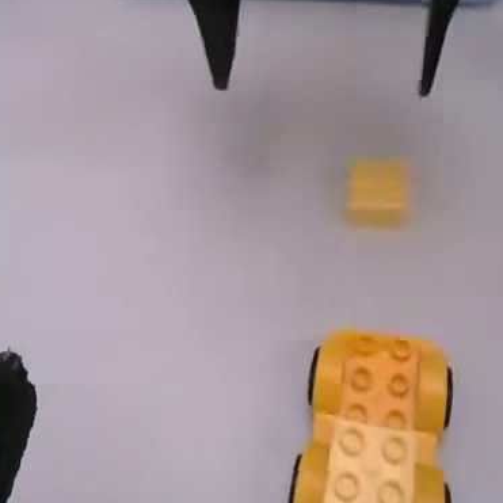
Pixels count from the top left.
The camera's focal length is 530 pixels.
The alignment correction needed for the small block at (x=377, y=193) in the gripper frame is 5 cm to the right and 6 cm down.
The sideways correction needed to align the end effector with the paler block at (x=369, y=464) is 3 cm to the right.
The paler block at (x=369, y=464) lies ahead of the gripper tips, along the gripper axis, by 6 cm.
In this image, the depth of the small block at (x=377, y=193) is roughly 30 cm.
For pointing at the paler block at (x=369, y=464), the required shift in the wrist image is down.
